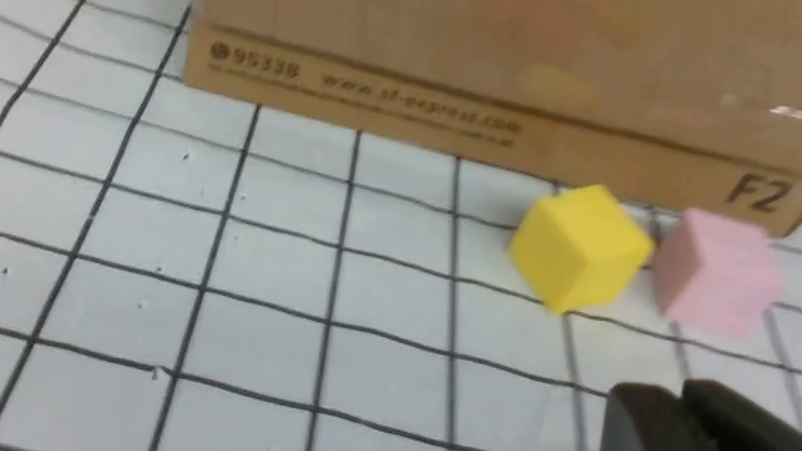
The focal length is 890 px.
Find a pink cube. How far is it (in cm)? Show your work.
Location: (718, 277)
Opposite edges: (702, 328), (732, 221)
Size in the image = sqrt((732 - 702)^2 + (328 - 221)^2) = 111 px
Real size: about 4.7 cm
Depth = focal length * real size / size in the image = 890 * 4.7 / 111 = 37.7 cm
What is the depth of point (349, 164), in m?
0.402
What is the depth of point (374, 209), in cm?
38.4
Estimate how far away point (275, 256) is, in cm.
35.0
